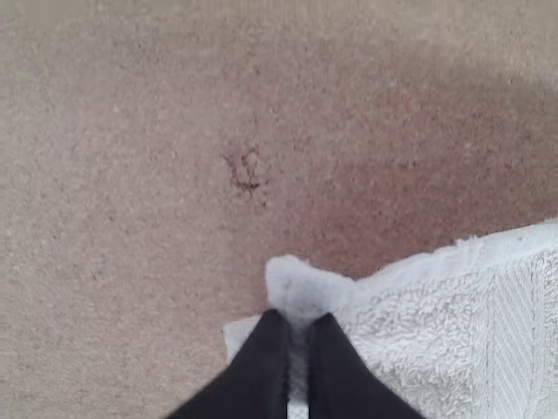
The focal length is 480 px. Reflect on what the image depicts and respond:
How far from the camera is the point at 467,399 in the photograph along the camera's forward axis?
6.14 inches

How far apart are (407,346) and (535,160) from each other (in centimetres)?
8.3

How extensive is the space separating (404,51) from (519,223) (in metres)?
0.074

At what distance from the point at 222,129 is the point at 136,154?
0.098 feet

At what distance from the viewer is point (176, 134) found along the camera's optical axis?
0.149 m

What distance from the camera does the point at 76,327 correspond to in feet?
0.502

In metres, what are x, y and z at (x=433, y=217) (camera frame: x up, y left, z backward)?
(0.000, -0.045, -0.159)

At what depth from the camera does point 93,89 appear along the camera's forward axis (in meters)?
0.145

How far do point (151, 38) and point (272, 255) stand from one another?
8.4 centimetres

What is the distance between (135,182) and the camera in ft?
0.491

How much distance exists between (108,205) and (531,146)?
15.2 cm

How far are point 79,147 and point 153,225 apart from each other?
3.8 cm

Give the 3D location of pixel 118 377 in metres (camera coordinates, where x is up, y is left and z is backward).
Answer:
(-0.058, 0.067, -0.156)

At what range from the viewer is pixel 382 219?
15.7cm

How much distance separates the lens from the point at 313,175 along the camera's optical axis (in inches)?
6.06

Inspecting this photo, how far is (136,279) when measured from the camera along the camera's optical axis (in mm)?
153

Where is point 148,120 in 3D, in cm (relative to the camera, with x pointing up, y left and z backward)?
(3.2, 5.0, -14.8)

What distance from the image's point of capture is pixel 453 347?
0.149m
